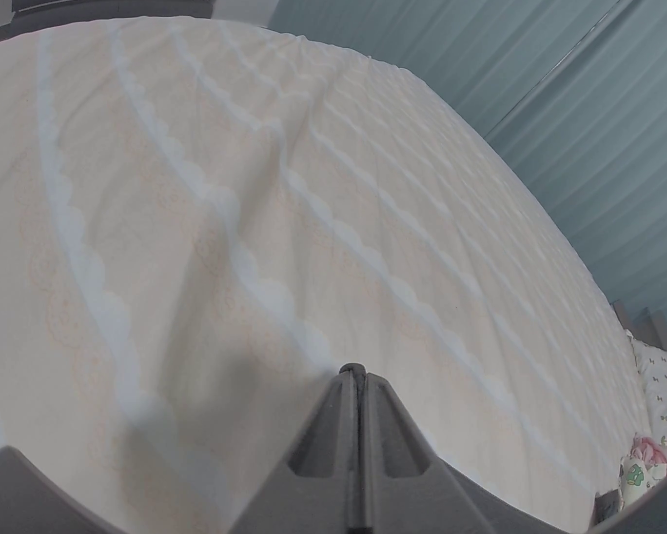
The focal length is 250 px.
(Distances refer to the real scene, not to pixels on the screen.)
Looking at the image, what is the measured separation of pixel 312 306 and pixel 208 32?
361 millimetres

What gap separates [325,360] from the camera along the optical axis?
0.413 ft

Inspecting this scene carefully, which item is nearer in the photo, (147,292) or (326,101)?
(147,292)

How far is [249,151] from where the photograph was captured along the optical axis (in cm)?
16.2

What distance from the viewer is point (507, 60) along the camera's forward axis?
779 millimetres

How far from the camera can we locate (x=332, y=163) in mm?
217

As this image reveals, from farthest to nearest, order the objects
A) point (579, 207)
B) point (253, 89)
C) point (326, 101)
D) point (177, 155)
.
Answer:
1. point (579, 207)
2. point (326, 101)
3. point (253, 89)
4. point (177, 155)

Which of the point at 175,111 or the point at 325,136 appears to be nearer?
the point at 175,111

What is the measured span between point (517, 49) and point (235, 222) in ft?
4.709

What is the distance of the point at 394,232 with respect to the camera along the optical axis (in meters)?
0.206

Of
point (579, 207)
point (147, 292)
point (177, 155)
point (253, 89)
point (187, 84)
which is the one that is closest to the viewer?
point (147, 292)

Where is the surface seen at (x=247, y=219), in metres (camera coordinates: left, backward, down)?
(0.050, -0.142, -0.027)

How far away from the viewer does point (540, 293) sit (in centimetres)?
31.6

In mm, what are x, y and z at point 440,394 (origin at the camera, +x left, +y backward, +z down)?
(-67, -146, 83)

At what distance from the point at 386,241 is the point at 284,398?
0.135 m

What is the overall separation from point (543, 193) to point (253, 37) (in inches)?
54.03

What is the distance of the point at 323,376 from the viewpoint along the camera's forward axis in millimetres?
121

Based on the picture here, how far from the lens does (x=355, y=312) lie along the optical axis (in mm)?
149

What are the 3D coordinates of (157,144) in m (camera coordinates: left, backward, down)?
(0.121, -0.142, -0.080)

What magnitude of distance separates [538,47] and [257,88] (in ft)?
4.396

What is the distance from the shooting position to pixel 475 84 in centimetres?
92.9

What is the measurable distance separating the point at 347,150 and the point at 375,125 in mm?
117

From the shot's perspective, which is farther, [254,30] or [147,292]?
[254,30]
